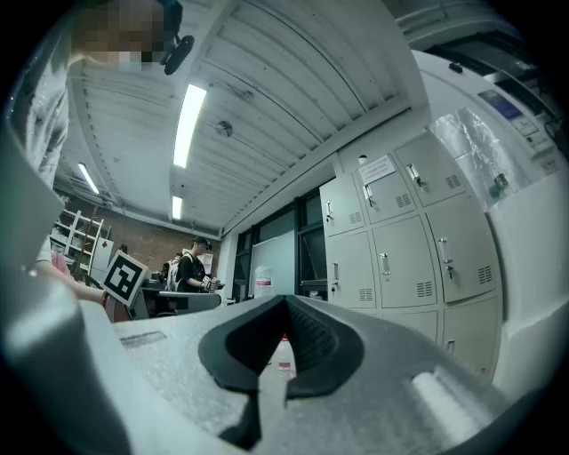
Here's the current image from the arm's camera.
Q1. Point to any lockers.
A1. (401, 239)

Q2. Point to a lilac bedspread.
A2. I can't tell, because I don't see any lilac bedspread.

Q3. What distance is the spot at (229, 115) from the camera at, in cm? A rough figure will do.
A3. 131 centimeters.

